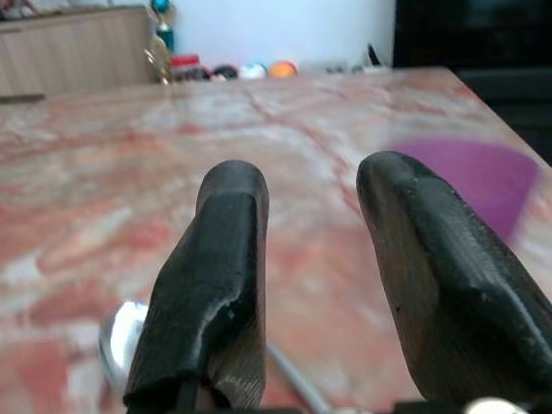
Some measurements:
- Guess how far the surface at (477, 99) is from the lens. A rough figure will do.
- Looks like 59 centimetres.
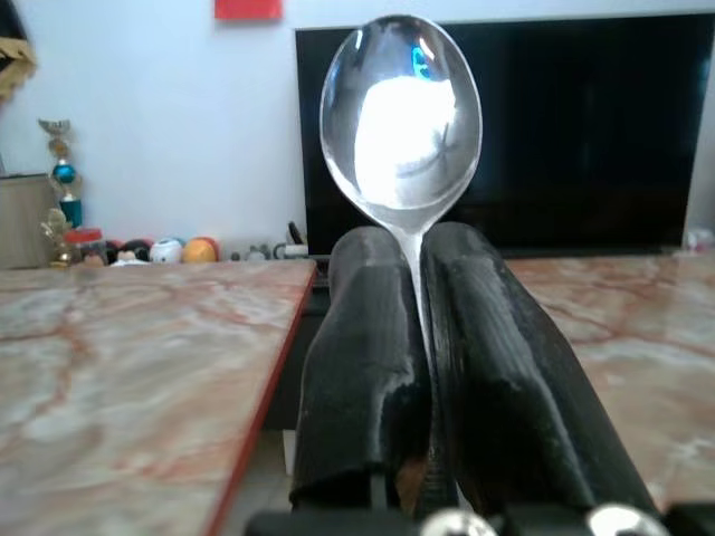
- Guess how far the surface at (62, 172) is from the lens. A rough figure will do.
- Looks like 138 centimetres.
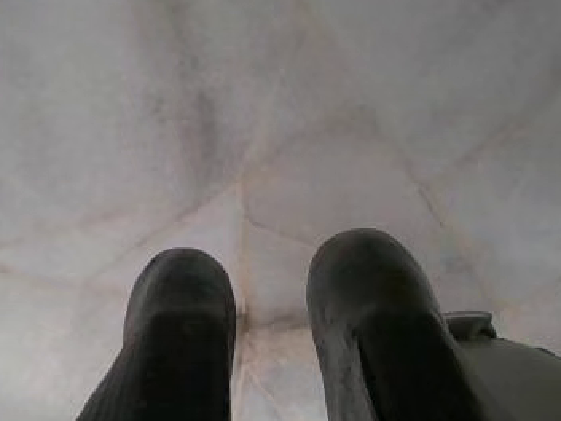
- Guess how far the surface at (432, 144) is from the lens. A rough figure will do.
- Looks like 63 centimetres.
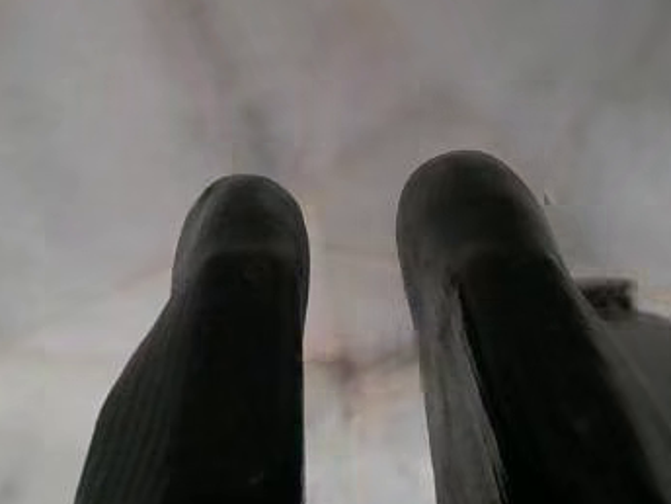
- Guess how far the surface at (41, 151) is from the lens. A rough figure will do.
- Looks like 65 centimetres.
